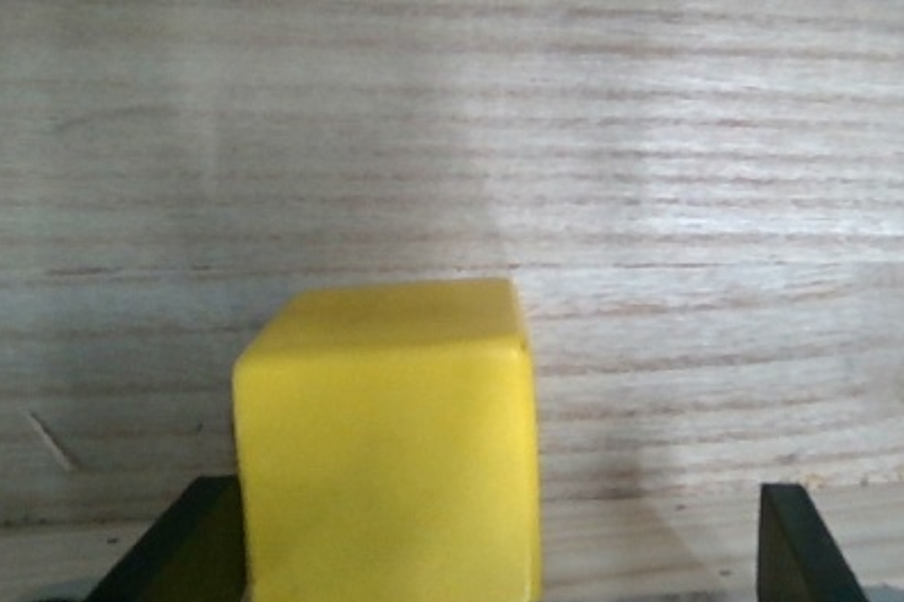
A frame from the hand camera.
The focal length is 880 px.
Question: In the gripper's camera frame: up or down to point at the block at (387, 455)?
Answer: Up

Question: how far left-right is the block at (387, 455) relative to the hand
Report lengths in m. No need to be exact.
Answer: 0.02m left

